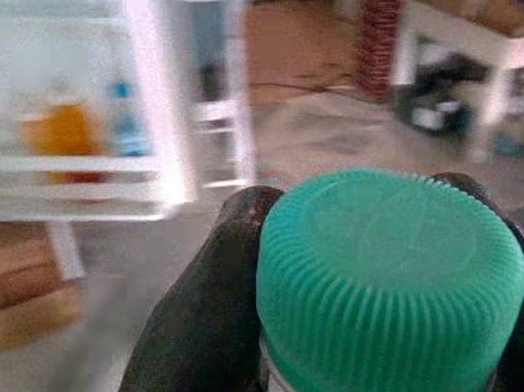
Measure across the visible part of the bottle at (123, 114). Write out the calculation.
Real span ≈ 11.4 cm
Opposite edges: (116, 84), (134, 156)
Span in pixels = √((134 - 116)² + (156 - 84)²) = 74 px
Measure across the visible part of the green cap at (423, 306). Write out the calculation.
Real span ≈ 3.2 cm
Opposite edges: (258, 280), (514, 321)
Span in pixels = √((514 - 258)² + (321 - 280)²) = 259 px
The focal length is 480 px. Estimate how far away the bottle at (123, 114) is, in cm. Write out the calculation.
Distance from the camera = focal length · real span / span in pixels = 480 · 11.4 / 74 = 73.9 cm
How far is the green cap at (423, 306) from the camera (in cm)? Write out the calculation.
Distance from the camera = focal length · real span / span in pixels = 480 · 3.2 / 259 = 5.9 cm
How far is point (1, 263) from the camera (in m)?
0.911
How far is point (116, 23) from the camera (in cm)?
65.5
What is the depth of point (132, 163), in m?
0.768
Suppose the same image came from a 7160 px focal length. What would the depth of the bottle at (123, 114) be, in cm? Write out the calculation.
Distance from the camera = focal length · real span / span in pixels = 7160 · 11.4 / 74 = 1103.0 cm
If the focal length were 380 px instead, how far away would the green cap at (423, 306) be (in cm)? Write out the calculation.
Distance from the camera = focal length · real span / span in pixels = 380 · 3.2 / 259 = 4.7 cm
